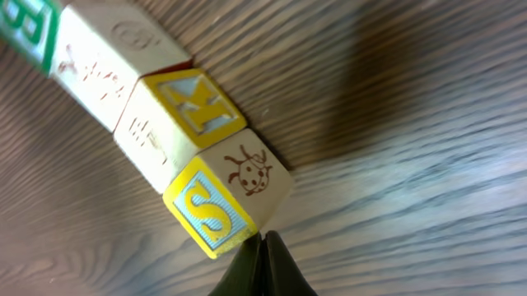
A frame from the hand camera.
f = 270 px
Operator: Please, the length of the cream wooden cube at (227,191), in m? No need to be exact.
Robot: Roughly 0.05 meters
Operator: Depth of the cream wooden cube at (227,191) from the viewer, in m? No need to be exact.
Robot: Roughly 0.09 meters
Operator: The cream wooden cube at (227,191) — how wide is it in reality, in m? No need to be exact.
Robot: Roughly 0.03 meters
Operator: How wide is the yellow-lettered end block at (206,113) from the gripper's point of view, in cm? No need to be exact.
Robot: Roughly 3 centimeters
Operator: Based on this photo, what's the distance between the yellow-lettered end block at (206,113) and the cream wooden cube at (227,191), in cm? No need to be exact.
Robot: Roughly 3 centimeters
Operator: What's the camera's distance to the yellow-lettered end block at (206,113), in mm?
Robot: Roughly 98 millimeters
